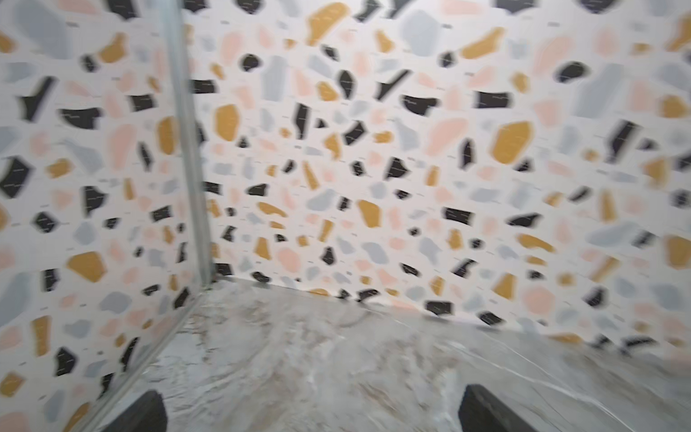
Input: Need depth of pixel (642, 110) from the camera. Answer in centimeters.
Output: 49.8
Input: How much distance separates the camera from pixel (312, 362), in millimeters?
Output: 490
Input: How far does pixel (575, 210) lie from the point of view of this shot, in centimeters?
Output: 55.8
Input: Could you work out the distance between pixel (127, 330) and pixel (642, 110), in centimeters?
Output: 87.3
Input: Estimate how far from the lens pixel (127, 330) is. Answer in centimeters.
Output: 48.5
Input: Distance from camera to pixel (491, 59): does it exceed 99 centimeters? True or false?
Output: false
